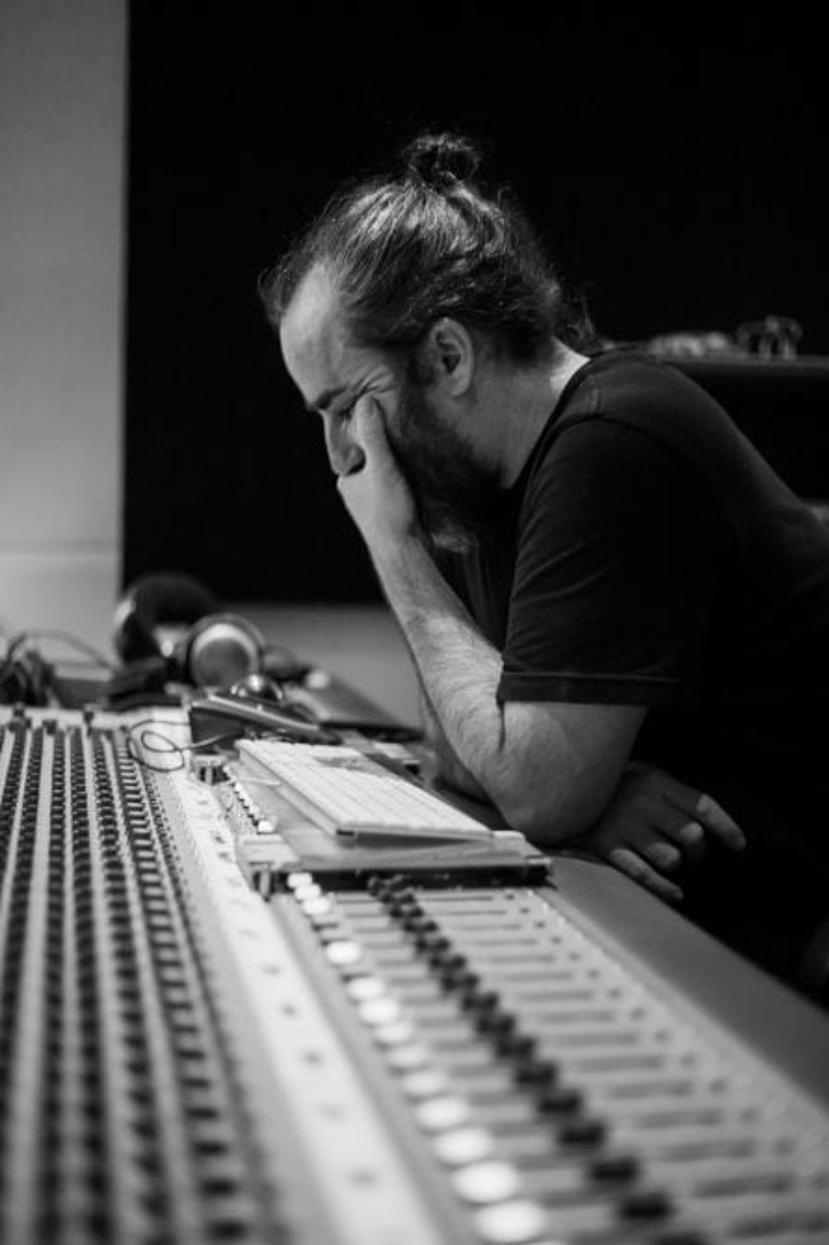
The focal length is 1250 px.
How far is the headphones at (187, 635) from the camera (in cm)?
217.8
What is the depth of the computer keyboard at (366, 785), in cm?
110.6
